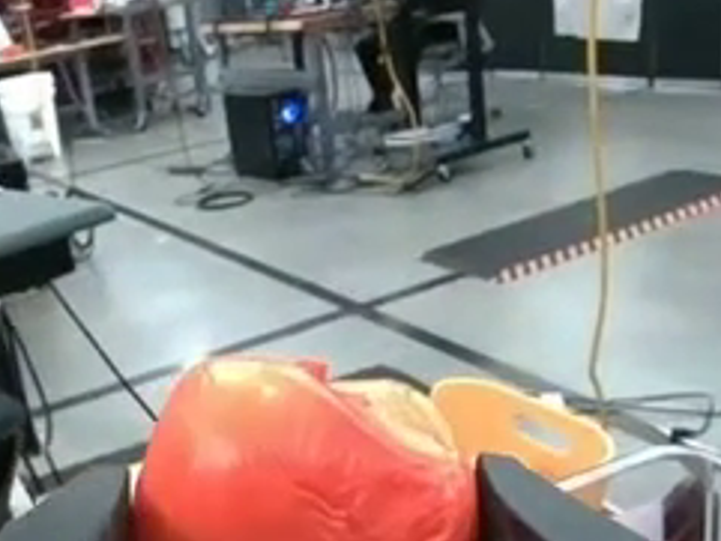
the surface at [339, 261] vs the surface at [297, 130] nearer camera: surface at [339, 261]
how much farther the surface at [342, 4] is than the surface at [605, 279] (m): 1.8
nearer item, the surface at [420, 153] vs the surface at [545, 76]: surface at [420, 153]
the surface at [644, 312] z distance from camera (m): 3.3
